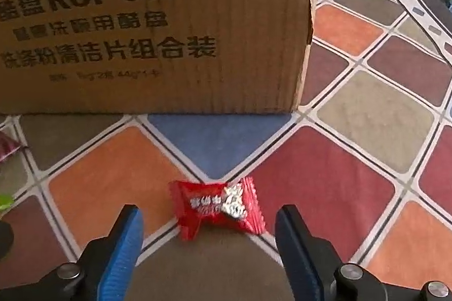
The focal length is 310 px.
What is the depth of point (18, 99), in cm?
18.8
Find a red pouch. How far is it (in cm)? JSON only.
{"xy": [223, 204], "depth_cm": 13.3}
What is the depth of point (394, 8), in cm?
27.3
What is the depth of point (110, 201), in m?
0.15
